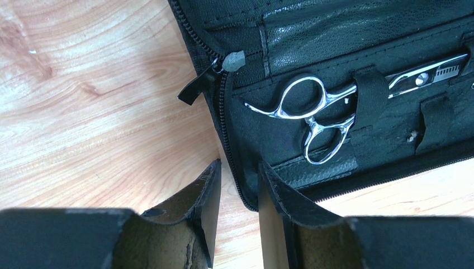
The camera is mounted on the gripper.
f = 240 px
Prompt: Compute the distance from the fingertips to the black case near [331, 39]. In centimetres, please. No need to be exact. Spell it out.
Response: Nine centimetres

Prompt: From the fingertips, how far forward (along the gripper axis) is the scissors? In centimetres, please. No need to be exact. Spell it out.
Response: Three centimetres

Prompt: lateral offset of the scissors from the end effector's fingertips. In centimetres, please. No need to be exact. Spell it out.
Response: Right ten centimetres

